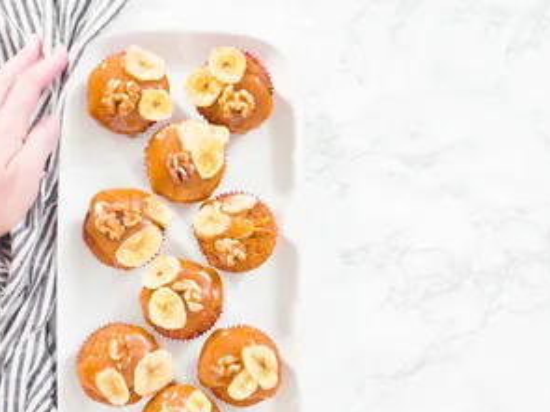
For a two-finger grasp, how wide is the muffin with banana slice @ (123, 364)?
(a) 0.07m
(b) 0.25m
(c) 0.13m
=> (a)
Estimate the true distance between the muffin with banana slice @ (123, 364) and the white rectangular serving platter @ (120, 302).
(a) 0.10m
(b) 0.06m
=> (b)
